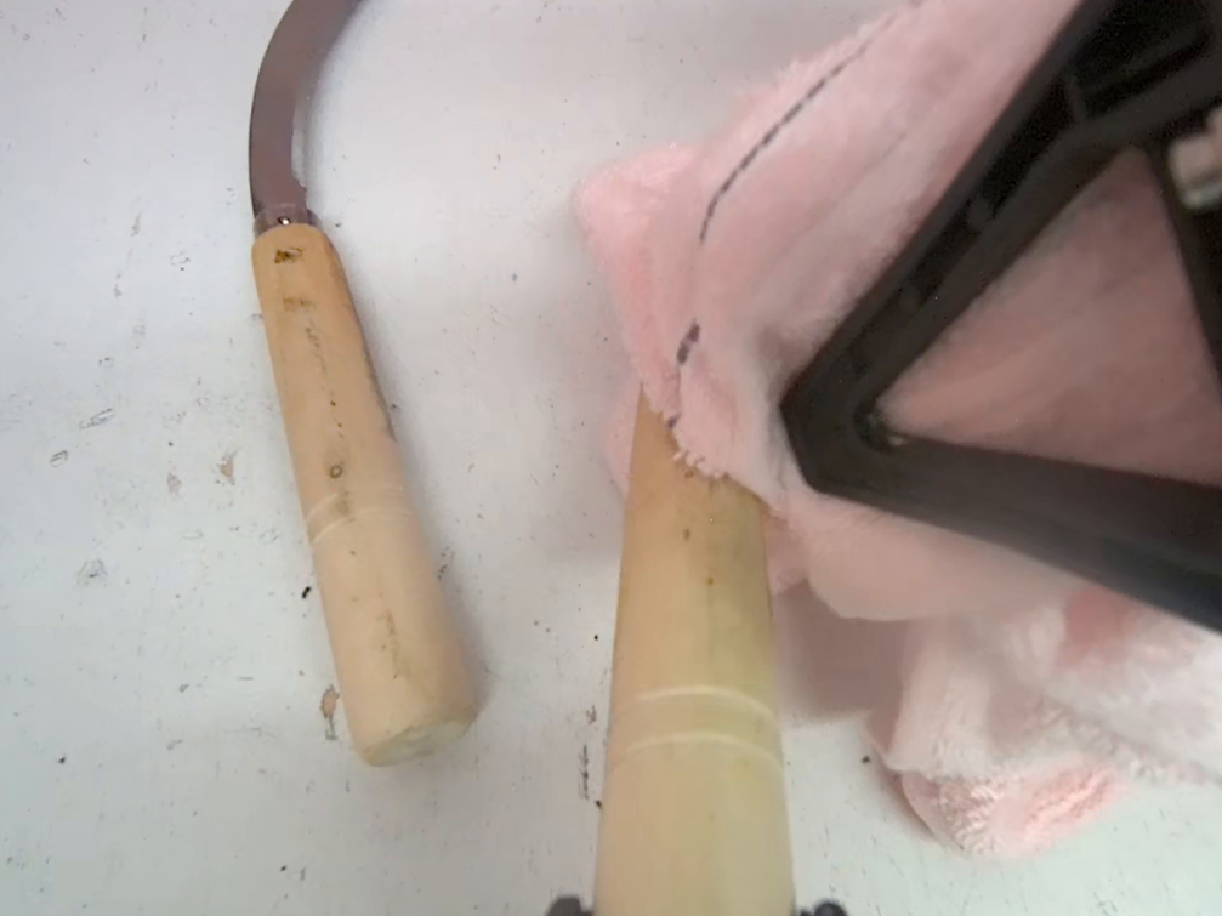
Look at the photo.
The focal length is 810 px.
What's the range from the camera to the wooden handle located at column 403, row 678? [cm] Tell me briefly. Depth: 15.6 cm.
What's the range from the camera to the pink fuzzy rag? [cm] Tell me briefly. Depth: 11.2 cm.
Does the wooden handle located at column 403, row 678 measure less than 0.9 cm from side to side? nope
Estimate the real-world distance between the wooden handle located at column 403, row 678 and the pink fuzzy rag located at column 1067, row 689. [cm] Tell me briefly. It comes to 11.5 cm.
